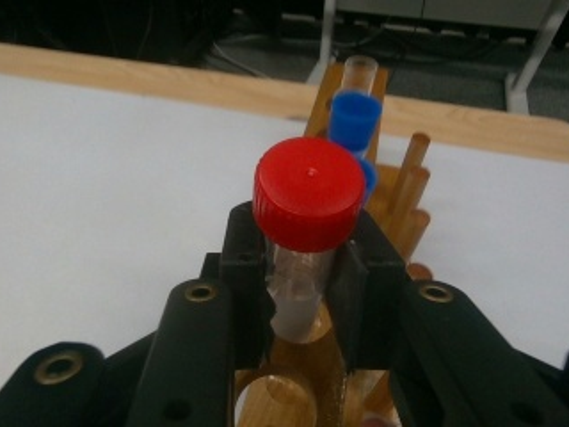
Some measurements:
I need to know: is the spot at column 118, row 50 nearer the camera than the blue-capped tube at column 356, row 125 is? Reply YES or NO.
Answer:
NO.
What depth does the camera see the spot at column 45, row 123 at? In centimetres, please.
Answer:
33.3 cm.
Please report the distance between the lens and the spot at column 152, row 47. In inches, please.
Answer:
56.9 in.
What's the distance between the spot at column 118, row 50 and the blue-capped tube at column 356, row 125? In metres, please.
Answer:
1.563 m.
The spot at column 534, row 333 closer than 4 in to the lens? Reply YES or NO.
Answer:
NO.
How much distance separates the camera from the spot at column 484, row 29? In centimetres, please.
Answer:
181.1 cm.
